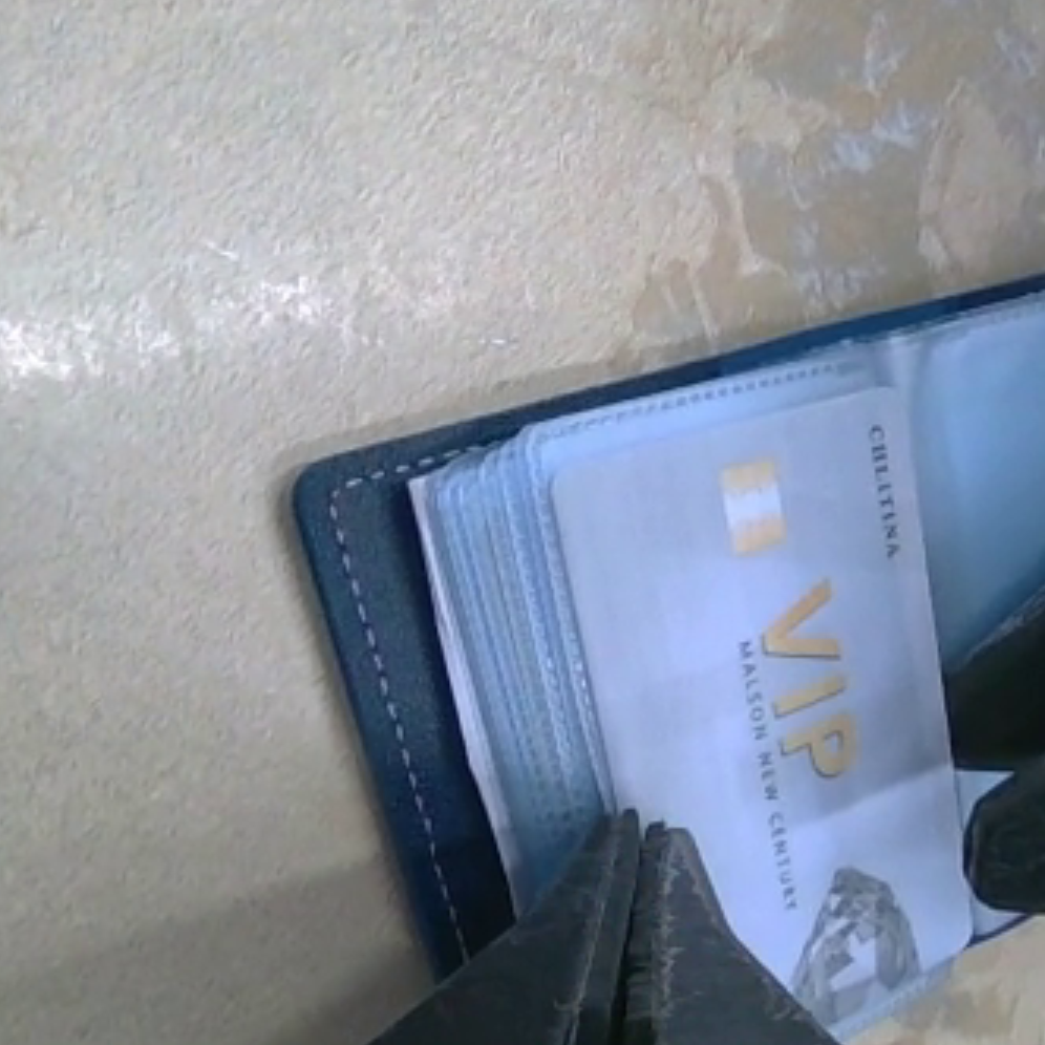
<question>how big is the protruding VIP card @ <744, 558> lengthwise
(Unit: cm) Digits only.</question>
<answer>8.5</answer>
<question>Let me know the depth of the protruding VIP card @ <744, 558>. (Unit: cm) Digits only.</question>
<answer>15.4</answer>
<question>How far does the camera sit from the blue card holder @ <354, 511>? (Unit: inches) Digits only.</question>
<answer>5.3</answer>
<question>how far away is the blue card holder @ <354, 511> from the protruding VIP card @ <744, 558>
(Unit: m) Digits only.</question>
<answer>0.048</answer>
